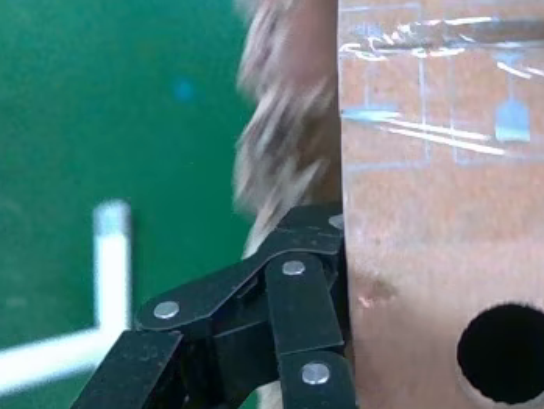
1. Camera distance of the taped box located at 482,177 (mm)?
~120mm
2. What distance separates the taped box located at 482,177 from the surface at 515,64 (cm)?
~2.2cm
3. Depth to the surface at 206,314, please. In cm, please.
~11.6cm
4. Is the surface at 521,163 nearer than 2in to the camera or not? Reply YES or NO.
NO
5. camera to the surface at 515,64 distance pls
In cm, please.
~11.7cm
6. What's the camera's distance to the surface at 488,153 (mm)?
~119mm
